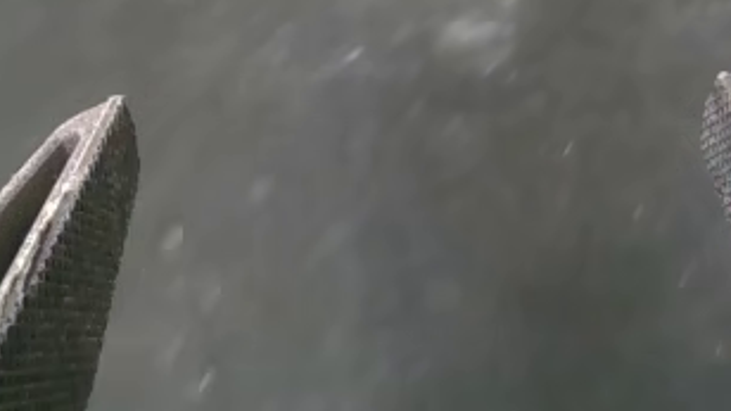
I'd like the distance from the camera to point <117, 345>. 30.1 cm.
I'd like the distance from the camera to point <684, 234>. 28.9 cm.
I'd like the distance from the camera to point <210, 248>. 30.5 cm.
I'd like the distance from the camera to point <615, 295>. 28.7 cm.
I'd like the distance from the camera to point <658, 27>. 30.7 cm.
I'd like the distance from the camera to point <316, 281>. 29.9 cm.
